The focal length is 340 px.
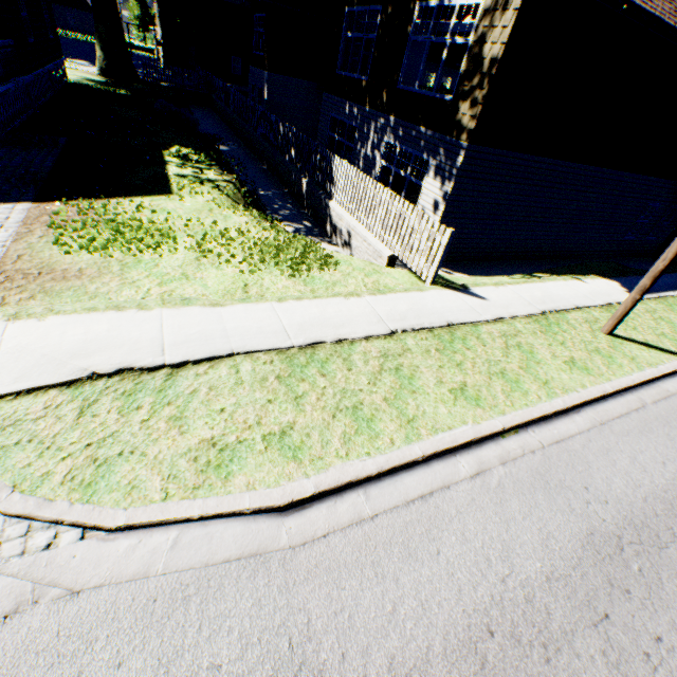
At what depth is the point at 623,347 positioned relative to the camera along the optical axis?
6848 mm

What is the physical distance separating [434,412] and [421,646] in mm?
2383

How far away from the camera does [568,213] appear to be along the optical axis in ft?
41.5

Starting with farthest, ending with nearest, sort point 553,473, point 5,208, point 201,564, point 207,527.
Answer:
point 5,208 → point 553,473 → point 207,527 → point 201,564

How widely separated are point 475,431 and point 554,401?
1.70m

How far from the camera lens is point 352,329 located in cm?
554

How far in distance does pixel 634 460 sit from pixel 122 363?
6.76m

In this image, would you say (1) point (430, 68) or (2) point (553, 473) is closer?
(2) point (553, 473)

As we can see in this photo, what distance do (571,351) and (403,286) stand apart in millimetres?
3408

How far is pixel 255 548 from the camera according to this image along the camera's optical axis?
2.90m

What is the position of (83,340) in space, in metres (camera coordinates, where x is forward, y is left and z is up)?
(4.23, 3.20, -0.02)

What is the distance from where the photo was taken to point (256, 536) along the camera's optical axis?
2.97 meters

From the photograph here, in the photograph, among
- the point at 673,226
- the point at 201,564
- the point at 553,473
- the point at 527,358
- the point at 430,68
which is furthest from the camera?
the point at 430,68

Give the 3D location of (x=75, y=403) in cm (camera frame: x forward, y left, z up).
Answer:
(353, 274, -68)

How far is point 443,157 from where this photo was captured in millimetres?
9820

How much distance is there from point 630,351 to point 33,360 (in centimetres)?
977

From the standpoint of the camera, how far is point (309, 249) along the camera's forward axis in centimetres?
792

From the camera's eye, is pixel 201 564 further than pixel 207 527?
No

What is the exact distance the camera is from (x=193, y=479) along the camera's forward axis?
10.3ft

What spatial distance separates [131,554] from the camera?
268 cm

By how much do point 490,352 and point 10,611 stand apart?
6153 millimetres

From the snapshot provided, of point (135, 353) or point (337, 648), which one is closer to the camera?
point (337, 648)

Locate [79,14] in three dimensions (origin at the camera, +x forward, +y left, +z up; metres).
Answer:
(61.53, 47.01, 58.94)
